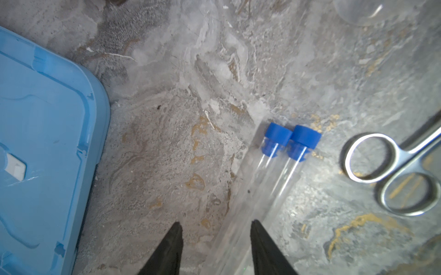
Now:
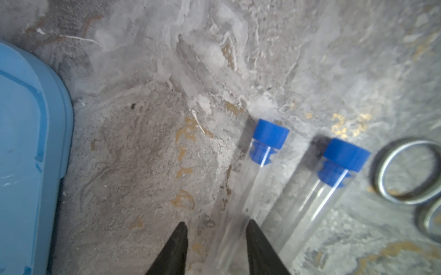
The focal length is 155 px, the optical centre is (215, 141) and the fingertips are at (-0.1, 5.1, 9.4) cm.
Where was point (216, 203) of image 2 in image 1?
[222, 184]
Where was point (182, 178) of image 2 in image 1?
[195, 164]
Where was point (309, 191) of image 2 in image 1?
[291, 172]
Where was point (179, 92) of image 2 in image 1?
[195, 96]
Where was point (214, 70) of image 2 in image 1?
[222, 80]
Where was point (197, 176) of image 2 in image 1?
[207, 162]
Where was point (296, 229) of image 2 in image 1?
[284, 204]
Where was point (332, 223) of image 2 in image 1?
[313, 199]
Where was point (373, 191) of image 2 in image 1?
[343, 173]
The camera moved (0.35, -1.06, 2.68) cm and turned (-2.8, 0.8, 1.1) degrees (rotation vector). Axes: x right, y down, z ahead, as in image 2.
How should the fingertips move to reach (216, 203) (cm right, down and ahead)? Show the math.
In image 1: (222, 184)
Lens distortion: small
Without the rotation = (222, 184) rotated by (2.8, -0.8, -1.1) degrees = (221, 176)
Shift in y = 176 - 203 = -27 px
Pixels from centre = 176 - 141 = 35 px
Depth = (focal length · move down - pixels from centre · move ahead) / shift = (155 · (-1.06) - 35 · 2.68) / (-27) = (-164.3 - 93.8) / (-27) = -258.1 / (-27) = 9.6 cm
Right of the camera ≈ 0.0 cm
Down from the camera ≈ 3.6 cm
From the fingertips = (right, down, depth) - fingertips = (0.0, 3.6, 9.6) - (-0.1, 5.1, 9.4) = (0.1, -1.5, 0.2) cm
Between the fingers? maybe
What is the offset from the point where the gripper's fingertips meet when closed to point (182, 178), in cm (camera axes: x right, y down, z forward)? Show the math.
In image 1: (195, 164)
Lens distortion: small
Without the rotation = (195, 164) rotated by (2.8, -0.8, -1.1) degrees = (193, 157)
Shift in y = 157 - 178 = -21 px
Pixels from centre = 157 - 141 = 16 px
Depth = (focal length · move down - pixels from centre · move ahead) / shift = (155 · (-1.06) - 16 · 2.68) / (-21) = (-164.3 - 42.88) / (-21) = -207.18 / (-21) = 9.9 cm
Right of the camera ≈ -2.1 cm
Down from the camera ≈ 2.2 cm
From the fingertips = (right, down, depth) - fingertips = (-2.1, 2.2, 9.9) - (-0.1, 5.1, 9.4) = (-2.0, -2.9, 0.5) cm
Between the fingers? no
